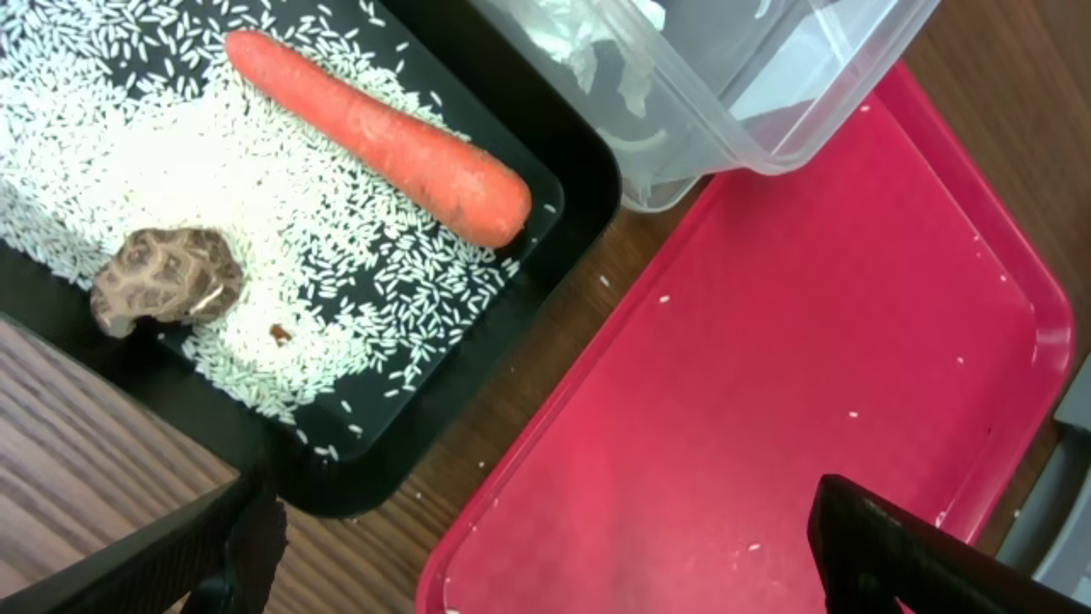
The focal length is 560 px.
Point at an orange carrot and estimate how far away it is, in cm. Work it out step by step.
Position in the image: (449, 176)
Edges: (245, 31), (521, 228)
Size in pixels = √((521 - 245)² + (228 - 31)²) = 339 px
Physical size ≈ 12.9 cm
Distance from the camera = focal length · physical size / size in pixels = 560 · 12.9 / 339 = 21.3 cm
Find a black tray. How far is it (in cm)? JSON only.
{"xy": [502, 104], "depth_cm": 24.8}
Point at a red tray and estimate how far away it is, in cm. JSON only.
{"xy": [836, 338], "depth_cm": 33.0}
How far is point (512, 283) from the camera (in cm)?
26.0
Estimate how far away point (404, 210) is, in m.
0.244
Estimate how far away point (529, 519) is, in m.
0.270
